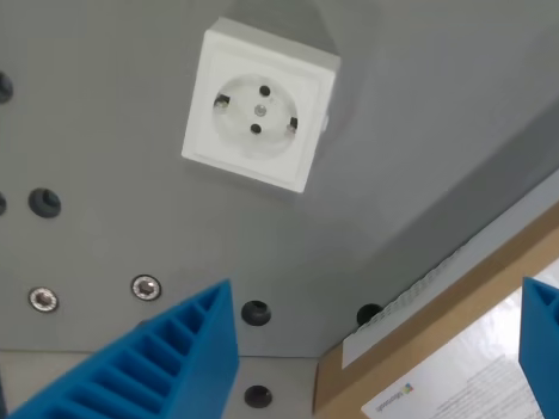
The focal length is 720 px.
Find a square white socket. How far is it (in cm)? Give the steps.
Location: (260, 80)
Opposite edges: (237, 172), (278, 36)
Size in the image = √((278 − 237)² + (172 − 36)²) = 142 px
True size ≈ 7.0 cm
Distance = focal length × true size ÷ size in the image = 720 × 7.0 ÷ 142 = 35.5 cm
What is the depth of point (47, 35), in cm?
37.0
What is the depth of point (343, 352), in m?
0.430
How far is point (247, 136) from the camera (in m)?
0.358
